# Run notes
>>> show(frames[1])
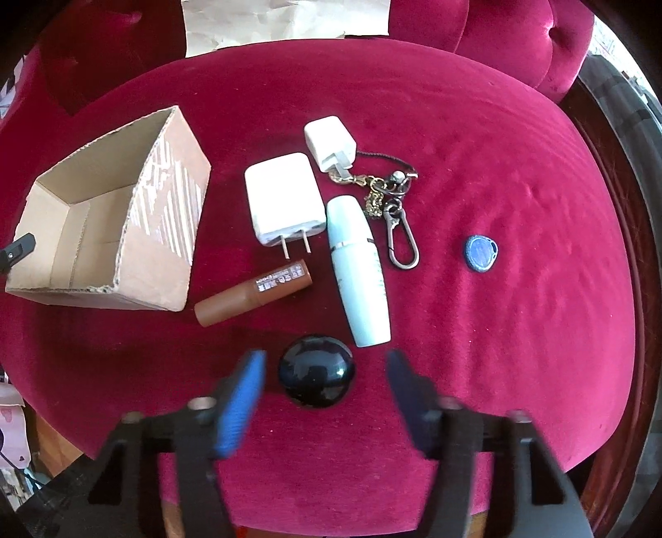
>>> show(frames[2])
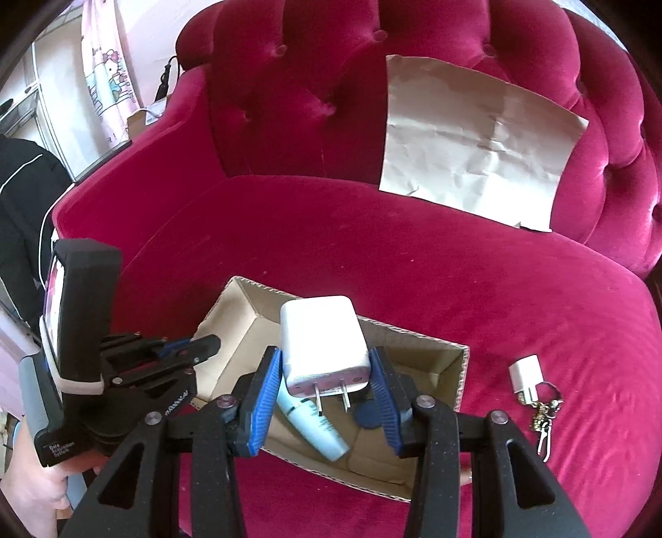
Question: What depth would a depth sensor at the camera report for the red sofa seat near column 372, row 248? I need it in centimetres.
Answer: Approximately 31.8 centimetres

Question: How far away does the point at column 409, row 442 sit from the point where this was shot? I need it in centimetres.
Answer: Approximately 6.3 centimetres

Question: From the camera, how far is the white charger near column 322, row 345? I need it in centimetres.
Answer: Approximately 11.9 centimetres

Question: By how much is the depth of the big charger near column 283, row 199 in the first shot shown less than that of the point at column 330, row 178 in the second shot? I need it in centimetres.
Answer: 30.3 centimetres

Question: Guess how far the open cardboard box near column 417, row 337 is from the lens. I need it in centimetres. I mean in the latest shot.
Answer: Approximately 17.3 centimetres

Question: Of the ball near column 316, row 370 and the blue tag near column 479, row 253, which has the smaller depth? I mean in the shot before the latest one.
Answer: The ball

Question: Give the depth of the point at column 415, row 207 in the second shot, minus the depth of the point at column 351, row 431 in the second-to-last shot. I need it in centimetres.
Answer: 21.9 centimetres

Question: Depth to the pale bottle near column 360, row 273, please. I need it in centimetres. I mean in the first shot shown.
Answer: Approximately 13.4 centimetres

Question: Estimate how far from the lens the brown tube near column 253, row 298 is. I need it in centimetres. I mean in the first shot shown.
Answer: Approximately 14.0 centimetres

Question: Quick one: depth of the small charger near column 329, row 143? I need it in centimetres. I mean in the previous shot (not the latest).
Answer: Approximately 14.9 centimetres

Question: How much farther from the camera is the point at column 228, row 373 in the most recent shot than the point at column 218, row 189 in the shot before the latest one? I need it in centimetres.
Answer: 7.0 centimetres

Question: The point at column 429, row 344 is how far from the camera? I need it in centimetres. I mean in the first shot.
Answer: Approximately 14.9 centimetres

